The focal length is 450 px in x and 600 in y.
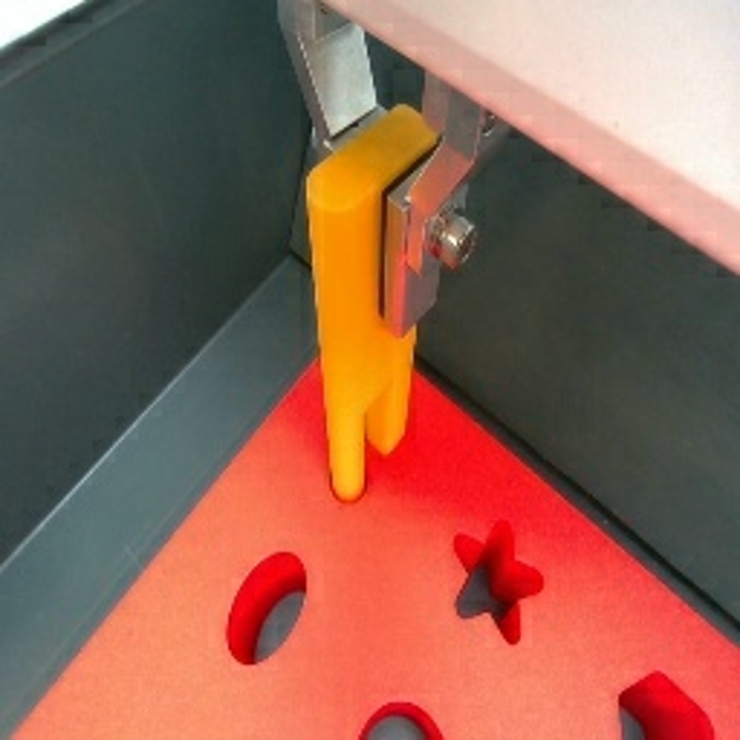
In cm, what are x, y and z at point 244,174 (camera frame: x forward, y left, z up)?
(30.0, 7.8, 9.8)

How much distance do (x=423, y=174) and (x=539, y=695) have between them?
0.15m

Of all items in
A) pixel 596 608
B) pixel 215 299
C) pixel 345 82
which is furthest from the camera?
pixel 215 299

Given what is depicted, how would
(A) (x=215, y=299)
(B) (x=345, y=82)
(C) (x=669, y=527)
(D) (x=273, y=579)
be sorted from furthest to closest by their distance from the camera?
(A) (x=215, y=299) > (C) (x=669, y=527) > (D) (x=273, y=579) > (B) (x=345, y=82)

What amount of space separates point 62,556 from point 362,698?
18.5 centimetres

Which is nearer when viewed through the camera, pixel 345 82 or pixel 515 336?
pixel 345 82

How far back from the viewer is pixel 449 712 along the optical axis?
167 mm

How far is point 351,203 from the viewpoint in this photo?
112 mm

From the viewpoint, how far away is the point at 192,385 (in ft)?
0.97

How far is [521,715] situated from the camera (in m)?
0.17

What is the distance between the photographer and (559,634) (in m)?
0.18

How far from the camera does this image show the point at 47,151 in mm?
216

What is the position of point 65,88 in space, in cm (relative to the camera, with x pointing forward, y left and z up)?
(21.4, 14.2, 10.2)

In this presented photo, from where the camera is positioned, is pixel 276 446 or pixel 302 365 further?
pixel 302 365

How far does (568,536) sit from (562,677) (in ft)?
0.14

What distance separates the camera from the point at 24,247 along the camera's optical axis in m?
0.22

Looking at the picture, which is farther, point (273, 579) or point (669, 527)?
point (669, 527)

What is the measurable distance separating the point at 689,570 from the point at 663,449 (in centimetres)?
4.7

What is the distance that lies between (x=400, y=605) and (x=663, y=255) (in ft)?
0.58

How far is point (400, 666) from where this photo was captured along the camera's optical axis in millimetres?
174

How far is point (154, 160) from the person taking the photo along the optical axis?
0.26 meters

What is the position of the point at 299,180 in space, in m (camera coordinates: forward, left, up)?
(0.335, 0.046, 0.106)

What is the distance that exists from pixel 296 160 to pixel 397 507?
0.21 metres
